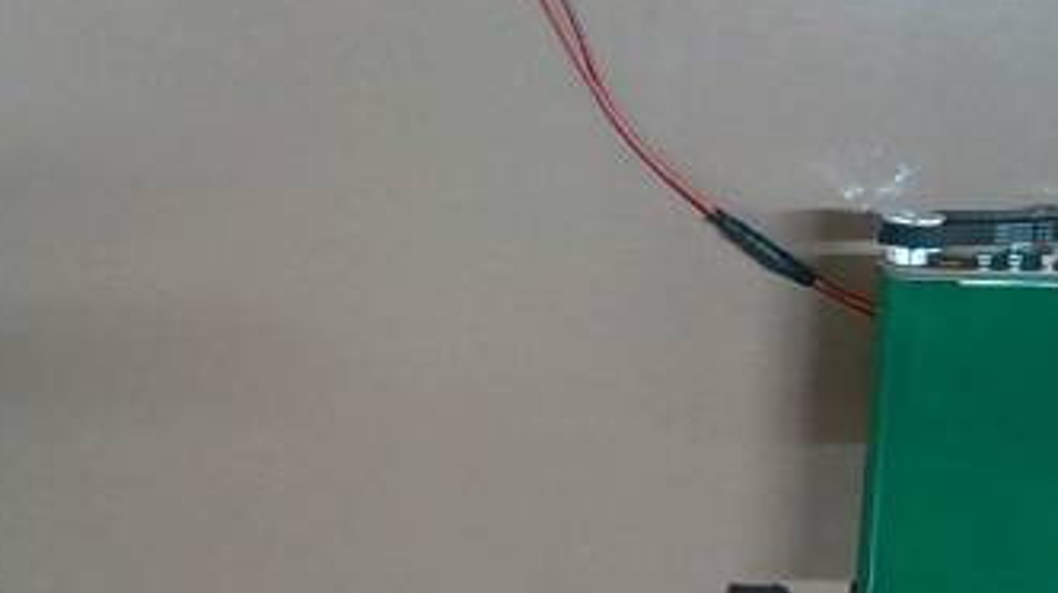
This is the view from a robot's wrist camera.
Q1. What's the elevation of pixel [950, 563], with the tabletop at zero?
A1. ~0.07 metres

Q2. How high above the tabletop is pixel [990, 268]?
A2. ~0.06 metres

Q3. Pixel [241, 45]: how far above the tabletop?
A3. ~0.00 metres

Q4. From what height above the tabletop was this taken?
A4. ~0.58 metres

